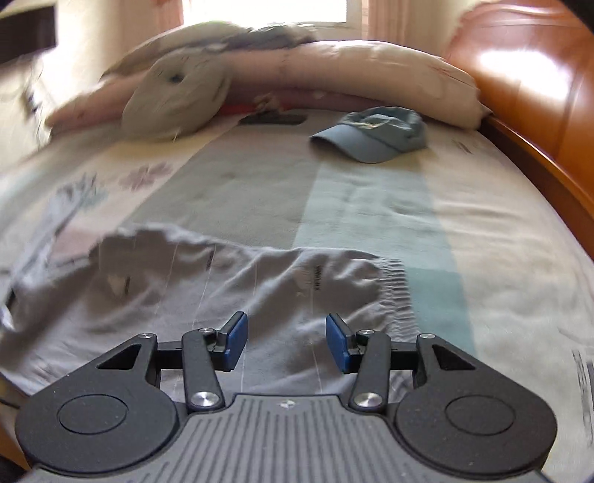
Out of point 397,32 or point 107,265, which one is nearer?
point 107,265

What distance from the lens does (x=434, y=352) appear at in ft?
0.256

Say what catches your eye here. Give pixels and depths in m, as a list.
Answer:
- rolled pink quilt (353, 74): 0.613 m
- grey pillow (174, 100): 0.569 m
- patterned blanket (371, 207): 0.332 m
- blue cap (375, 135): 0.453 m
- grey trousers (222, 293): 0.233 m

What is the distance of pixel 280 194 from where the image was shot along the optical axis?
356mm

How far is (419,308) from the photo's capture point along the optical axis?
0.212 meters

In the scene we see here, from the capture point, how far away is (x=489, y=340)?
0.179 meters

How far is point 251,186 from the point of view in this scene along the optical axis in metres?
0.375

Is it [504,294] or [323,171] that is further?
[323,171]

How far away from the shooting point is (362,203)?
1.118 ft

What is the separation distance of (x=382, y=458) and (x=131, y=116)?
2.728ft

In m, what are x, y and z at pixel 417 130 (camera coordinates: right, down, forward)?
(0.258, -0.251, 0.471)

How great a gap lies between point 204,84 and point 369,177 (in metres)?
0.489

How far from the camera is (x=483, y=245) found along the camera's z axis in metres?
0.270

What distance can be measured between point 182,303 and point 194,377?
0.577 feet

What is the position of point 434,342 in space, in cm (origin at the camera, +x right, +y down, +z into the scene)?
(4.9, 2.9, 8.0)

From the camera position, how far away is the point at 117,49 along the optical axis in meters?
1.633

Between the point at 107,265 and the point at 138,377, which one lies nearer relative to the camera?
the point at 138,377

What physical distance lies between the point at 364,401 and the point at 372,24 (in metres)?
2.436
